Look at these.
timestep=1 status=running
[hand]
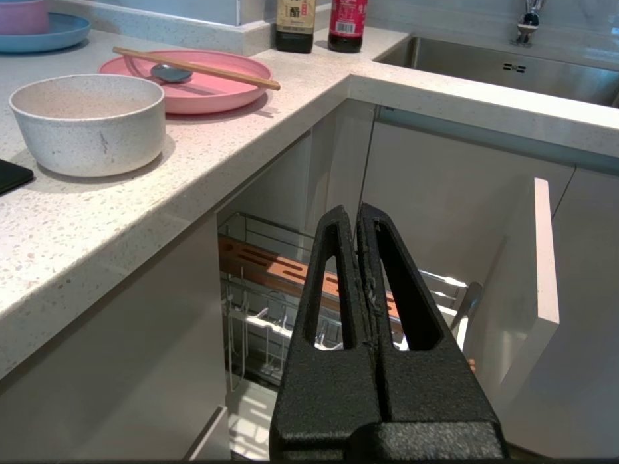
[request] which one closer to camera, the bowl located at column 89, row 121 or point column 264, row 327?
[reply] bowl located at column 89, row 121
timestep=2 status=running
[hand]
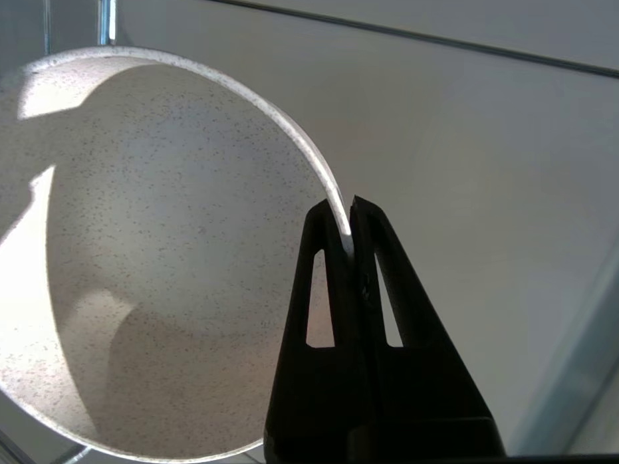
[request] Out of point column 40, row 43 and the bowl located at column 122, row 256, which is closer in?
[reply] bowl located at column 122, row 256
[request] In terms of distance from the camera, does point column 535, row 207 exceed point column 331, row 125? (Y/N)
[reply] N.
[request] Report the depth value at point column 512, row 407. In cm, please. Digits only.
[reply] 22.3
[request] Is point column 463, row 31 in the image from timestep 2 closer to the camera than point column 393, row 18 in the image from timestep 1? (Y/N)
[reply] Y.
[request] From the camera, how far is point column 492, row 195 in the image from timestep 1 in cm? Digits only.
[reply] 70.3
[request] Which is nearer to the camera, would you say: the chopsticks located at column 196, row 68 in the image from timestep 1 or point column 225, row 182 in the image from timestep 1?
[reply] point column 225, row 182 in the image from timestep 1
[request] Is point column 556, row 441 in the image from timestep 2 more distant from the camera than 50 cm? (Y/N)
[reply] N.
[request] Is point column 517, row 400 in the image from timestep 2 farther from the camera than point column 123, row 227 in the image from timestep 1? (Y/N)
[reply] N.
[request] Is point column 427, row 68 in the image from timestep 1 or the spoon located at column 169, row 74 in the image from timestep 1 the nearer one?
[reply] spoon located at column 169, row 74 in the image from timestep 1
